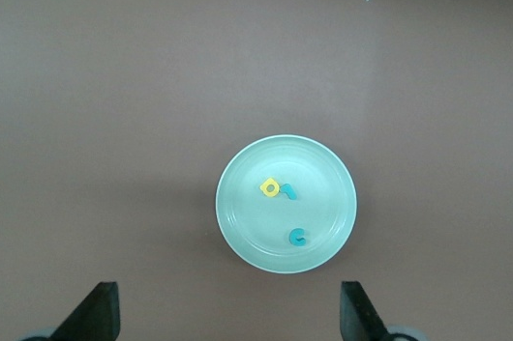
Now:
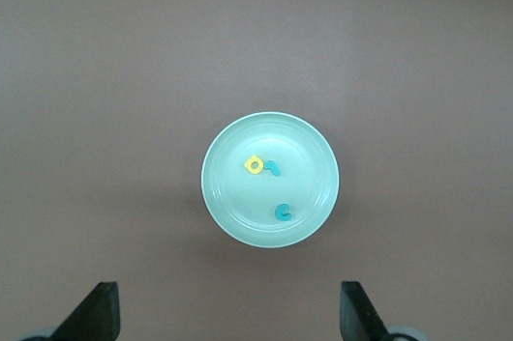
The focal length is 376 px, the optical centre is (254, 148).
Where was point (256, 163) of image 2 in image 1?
[271, 186]
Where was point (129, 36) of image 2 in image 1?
[147, 51]
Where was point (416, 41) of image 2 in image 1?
[441, 67]
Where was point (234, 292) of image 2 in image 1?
[244, 316]
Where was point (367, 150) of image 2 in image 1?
[386, 176]
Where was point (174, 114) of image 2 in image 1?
[190, 132]
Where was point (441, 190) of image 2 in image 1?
[461, 221]
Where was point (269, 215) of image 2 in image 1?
[283, 240]
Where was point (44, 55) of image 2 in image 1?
[59, 67]
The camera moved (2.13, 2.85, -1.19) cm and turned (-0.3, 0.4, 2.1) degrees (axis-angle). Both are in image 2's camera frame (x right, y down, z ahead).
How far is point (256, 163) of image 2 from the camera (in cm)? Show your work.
Same point in image 1: (271, 186)
Lens distortion: small
Corrected for the turn = (271, 186) rotated by (0.3, -0.4, -2.1) degrees = (270, 183)
Parallax in y = 183 - 163 = 20 px
Pixels from centre = 183 - 148 = 35 px
Depth = (focal length * move down - pixels from centre * move ahead) / parallax = (376 * 2.85 - 35 * (-1.19)) / 20 = (1071.6 - (-41.65)) / 20 = 1113.25 / 20 = 55.7 cm
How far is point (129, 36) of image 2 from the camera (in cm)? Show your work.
Same point in image 1: (147, 51)
Lens distortion: small
Corrected for the turn = (147, 51) rotated by (0.3, -0.4, -2.1) degrees = (140, 53)
Parallax in y = 53 - 36 = 17 px
Pixels from centre = 53 - 148 = -95 px
Depth = (focal length * move down - pixels from centre * move ahead) / parallax = (376 * 2.85 - (-95) * (-1.19)) / 17 = (1071.6 - 113.05) / 17 = 958.55 / 17 = 56.4 cm
